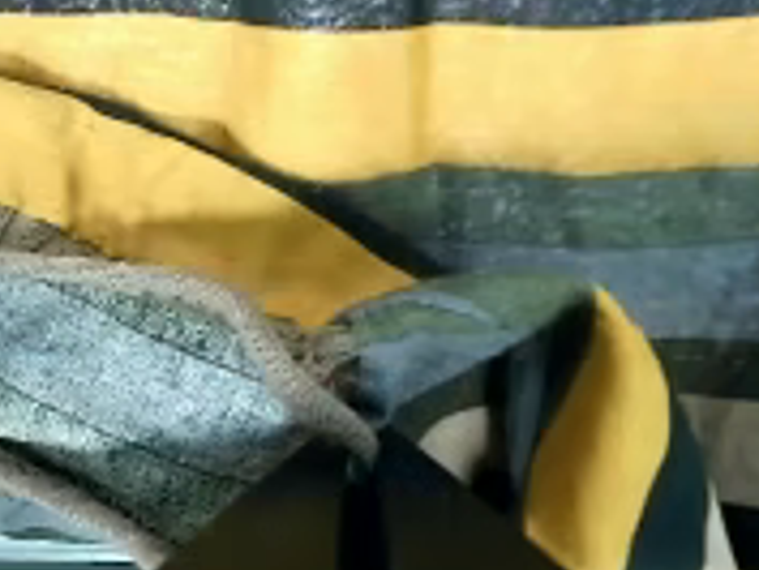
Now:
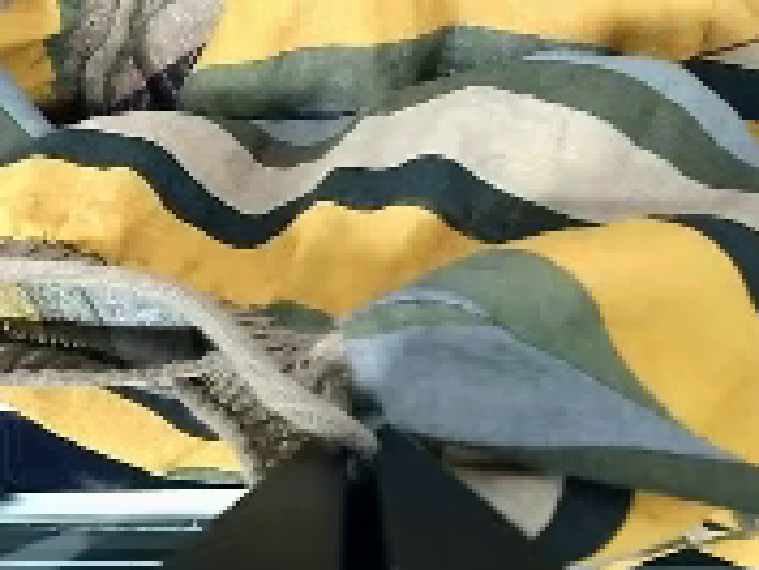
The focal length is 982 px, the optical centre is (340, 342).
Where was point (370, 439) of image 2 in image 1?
moved
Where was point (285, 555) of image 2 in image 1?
on the gripper
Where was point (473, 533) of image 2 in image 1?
on the gripper
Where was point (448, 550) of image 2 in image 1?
on the gripper
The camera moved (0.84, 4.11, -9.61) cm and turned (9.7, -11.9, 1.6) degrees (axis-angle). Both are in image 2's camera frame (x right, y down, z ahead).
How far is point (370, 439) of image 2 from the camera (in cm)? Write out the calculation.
In image 1: it moved, so can't triangulate
Depth by eye ~ 14.6 cm
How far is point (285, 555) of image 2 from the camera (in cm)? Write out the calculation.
In image 1: it moves with the camera, so can't triangulate
Depth by eye ~ 11.0 cm
